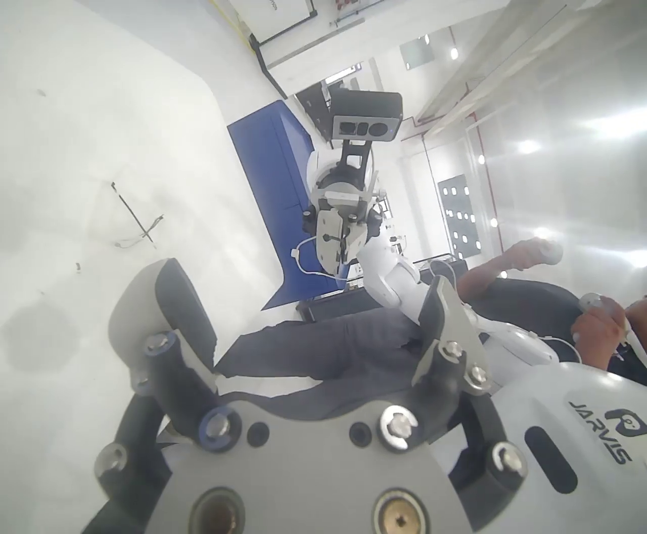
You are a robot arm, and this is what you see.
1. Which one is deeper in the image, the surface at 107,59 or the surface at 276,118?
the surface at 276,118
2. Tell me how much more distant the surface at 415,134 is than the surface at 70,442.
696.5 centimetres
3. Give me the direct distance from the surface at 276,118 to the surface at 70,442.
81.1 centimetres
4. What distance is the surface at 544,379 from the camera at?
28.2 centimetres
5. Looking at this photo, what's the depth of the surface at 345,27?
348.4 centimetres
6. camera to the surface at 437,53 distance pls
585.9 centimetres
